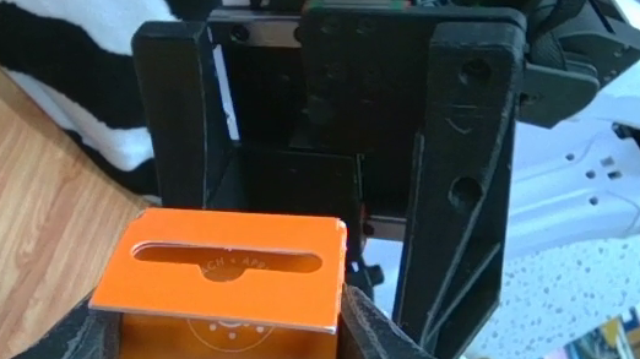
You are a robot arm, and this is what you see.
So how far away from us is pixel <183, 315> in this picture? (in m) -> 0.124 meters.
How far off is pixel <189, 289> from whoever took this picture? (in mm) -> 128 millimeters.
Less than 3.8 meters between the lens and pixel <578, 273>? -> Yes.
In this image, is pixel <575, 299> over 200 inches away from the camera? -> No.
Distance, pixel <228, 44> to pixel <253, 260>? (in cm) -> 11.4 centimeters.
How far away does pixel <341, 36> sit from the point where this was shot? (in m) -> 0.223 meters.
